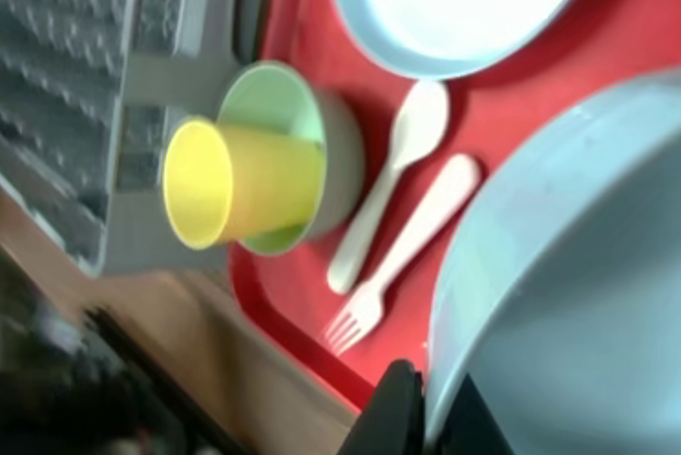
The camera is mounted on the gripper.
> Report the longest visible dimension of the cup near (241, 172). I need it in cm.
9.7 cm.
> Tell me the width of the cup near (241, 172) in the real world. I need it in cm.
About 6.4 cm, judging by the image.
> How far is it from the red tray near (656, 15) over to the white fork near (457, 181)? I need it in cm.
It's about 12.8 cm.
